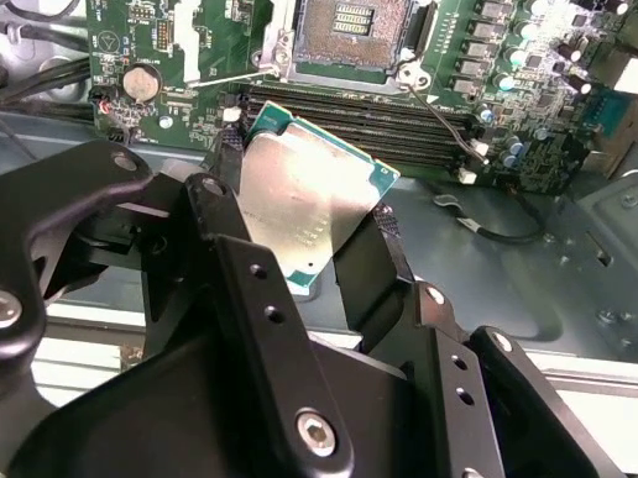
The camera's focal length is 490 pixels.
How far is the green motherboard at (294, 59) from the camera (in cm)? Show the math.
Actual span ≈ 28.7 cm
Opposite edges: (92, 59), (632, 59)
Span in the image = 632 − 92 = 540 px
Depth = focal length × actual span ÷ span in the image = 490 × 28.7 ÷ 540 = 26.0 cm
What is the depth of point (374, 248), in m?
0.142
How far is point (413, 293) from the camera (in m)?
0.120
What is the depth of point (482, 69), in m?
0.274
